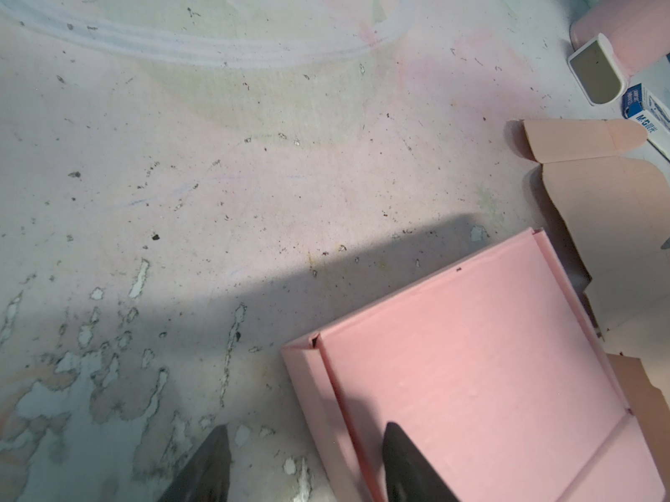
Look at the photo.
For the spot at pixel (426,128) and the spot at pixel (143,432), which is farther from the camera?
the spot at pixel (426,128)

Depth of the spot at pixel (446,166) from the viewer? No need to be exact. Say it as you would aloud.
twenty-three centimetres

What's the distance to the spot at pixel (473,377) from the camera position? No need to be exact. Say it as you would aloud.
thirteen centimetres

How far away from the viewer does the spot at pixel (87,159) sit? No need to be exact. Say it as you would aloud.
twelve centimetres

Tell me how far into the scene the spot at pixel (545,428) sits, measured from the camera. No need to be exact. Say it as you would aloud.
fourteen centimetres

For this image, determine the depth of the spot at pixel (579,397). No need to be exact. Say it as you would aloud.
fifteen centimetres

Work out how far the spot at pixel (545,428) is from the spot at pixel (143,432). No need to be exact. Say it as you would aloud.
eighteen centimetres

